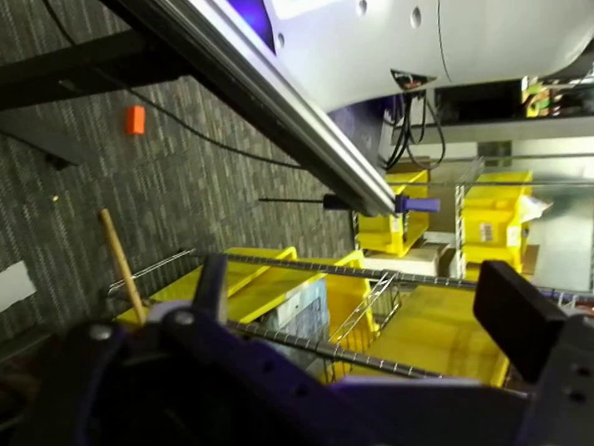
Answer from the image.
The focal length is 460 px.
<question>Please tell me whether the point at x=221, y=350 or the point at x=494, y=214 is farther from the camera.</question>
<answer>the point at x=494, y=214</answer>
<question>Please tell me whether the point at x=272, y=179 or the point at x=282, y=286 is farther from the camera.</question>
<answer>the point at x=272, y=179</answer>
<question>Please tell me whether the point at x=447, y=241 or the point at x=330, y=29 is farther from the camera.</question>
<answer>the point at x=447, y=241</answer>
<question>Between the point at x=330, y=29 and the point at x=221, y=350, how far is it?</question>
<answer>0.44 m</answer>
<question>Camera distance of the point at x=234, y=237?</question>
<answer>1.83 m</answer>
